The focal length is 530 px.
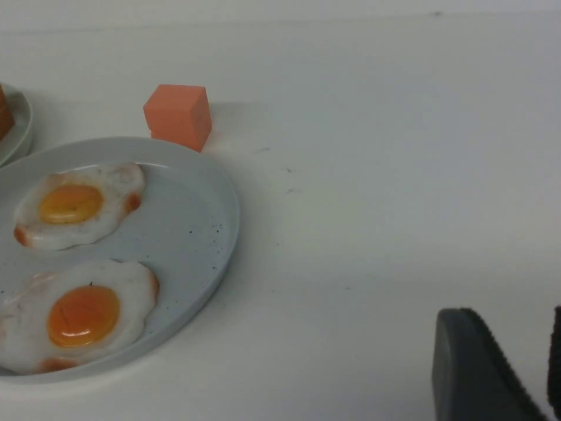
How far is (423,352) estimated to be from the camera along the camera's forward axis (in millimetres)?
258

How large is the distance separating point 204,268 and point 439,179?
165 millimetres

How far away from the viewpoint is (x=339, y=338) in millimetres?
268

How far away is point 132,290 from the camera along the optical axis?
0.953ft

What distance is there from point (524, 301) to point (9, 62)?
0.495 metres

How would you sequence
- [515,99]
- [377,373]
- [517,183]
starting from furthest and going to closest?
1. [515,99]
2. [517,183]
3. [377,373]

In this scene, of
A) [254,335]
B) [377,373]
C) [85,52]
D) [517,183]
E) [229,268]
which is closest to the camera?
[377,373]

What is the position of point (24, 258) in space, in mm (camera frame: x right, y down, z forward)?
(-152, 29, 324)

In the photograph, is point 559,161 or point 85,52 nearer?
point 559,161

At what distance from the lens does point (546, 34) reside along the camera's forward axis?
1.596ft

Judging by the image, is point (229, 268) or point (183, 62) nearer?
point (229, 268)

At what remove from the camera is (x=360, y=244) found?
314mm

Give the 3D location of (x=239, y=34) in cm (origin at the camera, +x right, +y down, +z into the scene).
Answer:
(-4.1, -17.5, 53.3)

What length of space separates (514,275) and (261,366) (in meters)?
0.147

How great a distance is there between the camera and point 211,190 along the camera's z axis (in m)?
0.351

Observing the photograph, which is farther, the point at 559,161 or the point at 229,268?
the point at 559,161

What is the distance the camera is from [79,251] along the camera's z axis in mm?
324

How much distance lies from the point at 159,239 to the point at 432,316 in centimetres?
16.6

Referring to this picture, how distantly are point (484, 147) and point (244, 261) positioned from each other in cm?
19.2

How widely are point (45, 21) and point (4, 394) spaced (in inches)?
16.74

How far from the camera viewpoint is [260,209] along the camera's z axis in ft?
1.129

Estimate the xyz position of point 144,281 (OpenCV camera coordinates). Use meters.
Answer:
(-0.075, 0.039, 0.295)

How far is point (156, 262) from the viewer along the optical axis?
31.2cm
